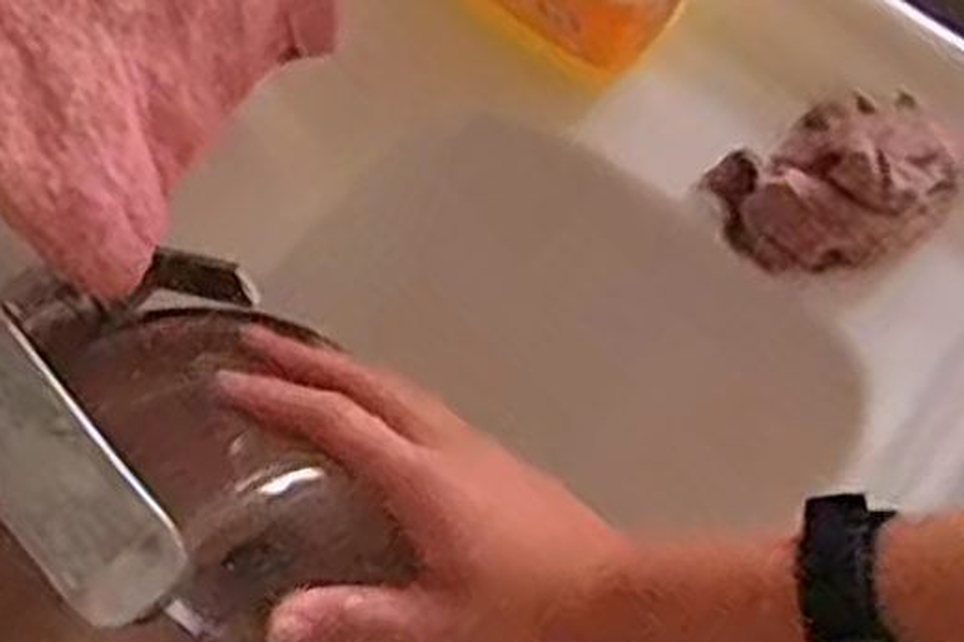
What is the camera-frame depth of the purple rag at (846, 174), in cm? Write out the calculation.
Opposite edges: (732, 250), (942, 129)
Physical size across the line of sight: about 11.6 cm
Size in the image = sqrt((942 - 732)^2 + (250 - 129)^2) = 242 px
Focal length: about 1400 px
Distance from the camera = focal length * physical size / size in the image = 1400 * 11.6 / 242 = 67.1 cm
